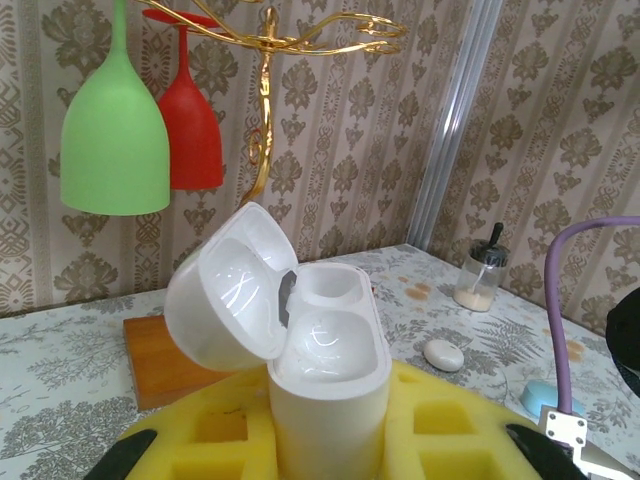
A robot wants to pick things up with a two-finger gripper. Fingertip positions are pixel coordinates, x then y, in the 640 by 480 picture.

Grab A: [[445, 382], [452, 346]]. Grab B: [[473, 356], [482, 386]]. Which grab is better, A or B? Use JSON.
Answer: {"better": "A", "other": "misses"}

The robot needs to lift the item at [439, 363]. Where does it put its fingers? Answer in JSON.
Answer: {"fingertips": [[417, 345], [466, 378]]}

